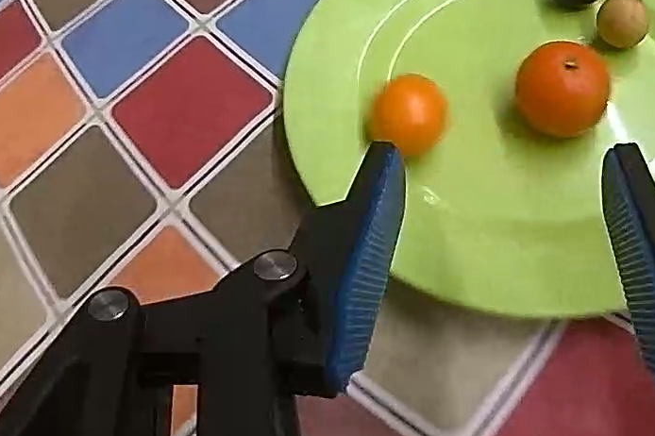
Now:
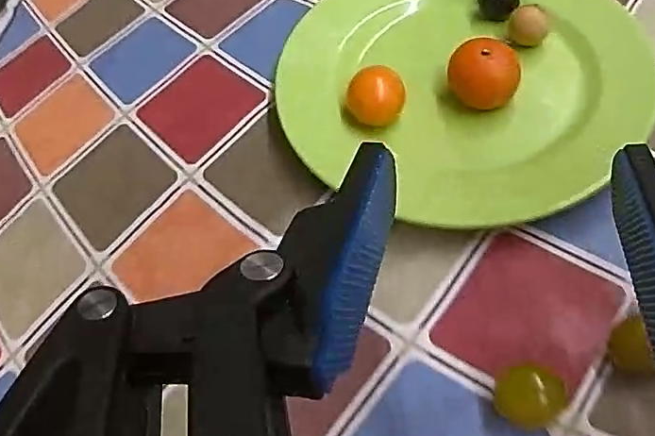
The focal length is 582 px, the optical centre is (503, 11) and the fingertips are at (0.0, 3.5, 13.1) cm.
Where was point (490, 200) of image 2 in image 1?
[564, 267]
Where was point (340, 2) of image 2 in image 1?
out of view
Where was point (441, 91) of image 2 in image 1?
[502, 107]
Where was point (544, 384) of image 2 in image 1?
out of view
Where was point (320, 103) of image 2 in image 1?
[340, 115]
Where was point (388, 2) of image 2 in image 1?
out of view
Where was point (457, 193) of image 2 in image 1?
[520, 255]
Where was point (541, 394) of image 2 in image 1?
out of view
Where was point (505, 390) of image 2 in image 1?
out of view
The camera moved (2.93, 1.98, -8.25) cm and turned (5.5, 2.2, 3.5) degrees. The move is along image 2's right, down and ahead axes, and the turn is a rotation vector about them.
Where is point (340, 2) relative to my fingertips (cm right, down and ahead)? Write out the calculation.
Same point in image 1: out of view, so can't triangulate
Depth by eye ≈ 36.9 cm
Right of the camera ≈ -10.7 cm
Down from the camera ≈ -0.6 cm
Offset = (right, down, depth) - fingertips = (-10.7, -0.6, 36.9) - (0.0, 3.5, 13.1) = (-10.7, -4.1, 23.8) cm
Between the fingers? no
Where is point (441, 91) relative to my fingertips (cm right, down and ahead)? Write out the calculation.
Same point in image 1: (502, 107)
Lens distortion: small
With the camera's turn undone = (502, 107) rotated by (-5.5, -2.2, -3.5) degrees = (487, 166)
Shift in y = 166 - 91 = 75 px
Pixels from centre = 166 - 11 = 155 px
Depth = (focal length × move down - pixels from centre × move ahead) / shift = (582 × 1.98 - 155 × (-8.25)) / 75 = (1152.36 - (-1278.75)) / 75 = 2431.11 / 75 = 32.4 cm
Right of the camera = (x - centre x) × depth / focal length = (441 - 503) × 32.4 / 582 = -3.5 cm
Down from the camera = (y - centre y) × depth / focal length = (91 - 11) × 32.4 / 582 = 4.5 cm
Offset = (right, down, depth) - fingertips = (-3.5, 4.5, 32.4) - (0.0, 3.5, 13.1) = (-3.5, 1.0, 19.3) cm
Between the fingers? no
